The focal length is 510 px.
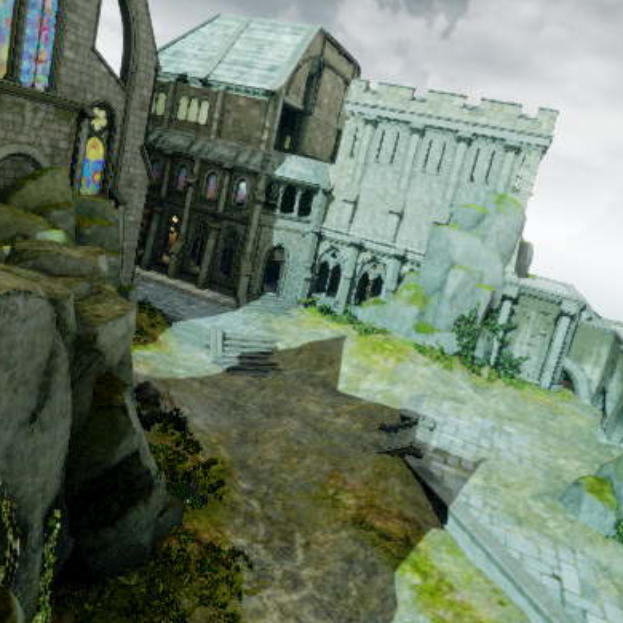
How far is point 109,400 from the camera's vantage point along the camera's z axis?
12949 mm

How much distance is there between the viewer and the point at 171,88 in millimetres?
37312

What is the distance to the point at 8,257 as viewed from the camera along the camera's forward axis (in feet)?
47.6

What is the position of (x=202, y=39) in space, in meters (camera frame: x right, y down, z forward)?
(-8.55, -21.50, 38.46)

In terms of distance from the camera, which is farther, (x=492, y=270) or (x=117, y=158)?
(x=492, y=270)

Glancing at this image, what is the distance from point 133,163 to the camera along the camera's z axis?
30609mm

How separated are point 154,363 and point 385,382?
12.0m

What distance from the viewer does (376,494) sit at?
63.8 feet

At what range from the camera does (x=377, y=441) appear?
2340cm

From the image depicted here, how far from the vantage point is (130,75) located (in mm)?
28182

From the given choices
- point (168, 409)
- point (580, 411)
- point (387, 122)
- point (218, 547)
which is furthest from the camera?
point (387, 122)

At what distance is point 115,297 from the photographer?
13.7 metres

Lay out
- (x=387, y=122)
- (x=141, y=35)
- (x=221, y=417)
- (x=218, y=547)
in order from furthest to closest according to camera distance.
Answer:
1. (x=387, y=122)
2. (x=141, y=35)
3. (x=221, y=417)
4. (x=218, y=547)

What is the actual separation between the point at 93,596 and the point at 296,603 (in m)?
5.14

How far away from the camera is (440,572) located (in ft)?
53.5

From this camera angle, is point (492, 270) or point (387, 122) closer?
point (492, 270)

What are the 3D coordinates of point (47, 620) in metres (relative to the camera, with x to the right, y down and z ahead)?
(-5.34, 6.18, 11.14)

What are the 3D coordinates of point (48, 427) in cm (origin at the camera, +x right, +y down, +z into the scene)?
(-496, 213, 1006)

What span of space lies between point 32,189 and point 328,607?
2087 centimetres

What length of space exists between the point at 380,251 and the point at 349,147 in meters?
7.89

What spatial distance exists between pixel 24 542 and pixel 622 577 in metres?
16.8

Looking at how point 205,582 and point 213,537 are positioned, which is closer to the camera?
point 205,582

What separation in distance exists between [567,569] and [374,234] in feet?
78.3
